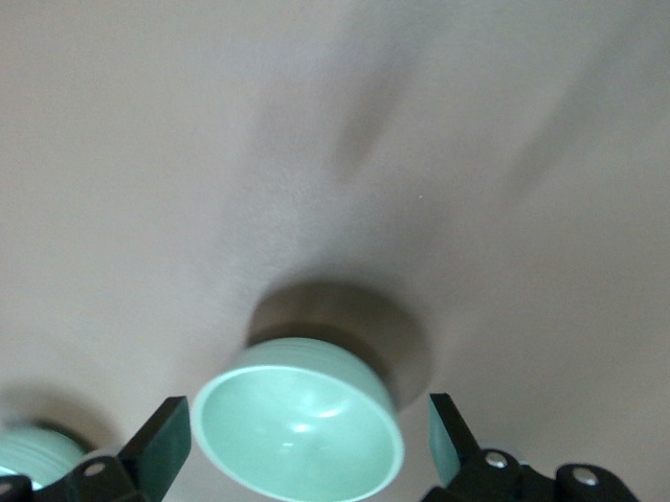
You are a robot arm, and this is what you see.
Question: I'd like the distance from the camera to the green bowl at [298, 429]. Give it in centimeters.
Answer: about 29.0 centimeters

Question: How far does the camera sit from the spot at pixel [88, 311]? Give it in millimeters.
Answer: about 302 millimeters

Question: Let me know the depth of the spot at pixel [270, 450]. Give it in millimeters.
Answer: about 282 millimeters

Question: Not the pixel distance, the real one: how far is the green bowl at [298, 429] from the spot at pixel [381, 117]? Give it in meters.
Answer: about 0.219 meters

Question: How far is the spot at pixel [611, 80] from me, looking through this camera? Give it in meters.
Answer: about 0.181 meters

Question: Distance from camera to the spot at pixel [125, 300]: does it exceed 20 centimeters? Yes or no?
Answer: yes

